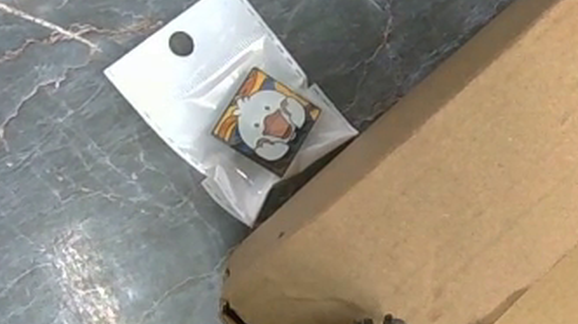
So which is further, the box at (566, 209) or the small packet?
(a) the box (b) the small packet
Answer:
b
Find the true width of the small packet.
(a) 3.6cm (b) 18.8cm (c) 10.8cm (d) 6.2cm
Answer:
d
